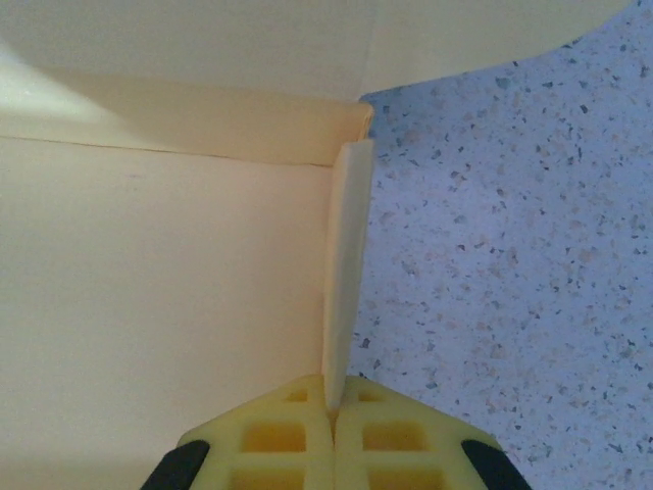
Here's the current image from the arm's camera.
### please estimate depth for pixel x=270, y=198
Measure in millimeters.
Around 112mm.

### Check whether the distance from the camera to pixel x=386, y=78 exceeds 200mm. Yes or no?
No.

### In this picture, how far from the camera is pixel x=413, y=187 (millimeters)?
Around 118mm.

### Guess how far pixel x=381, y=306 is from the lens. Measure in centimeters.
Around 11.8cm.

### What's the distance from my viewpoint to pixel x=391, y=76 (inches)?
Around 4.4in.

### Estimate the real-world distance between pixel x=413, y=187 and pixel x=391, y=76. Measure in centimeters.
Around 3.2cm.

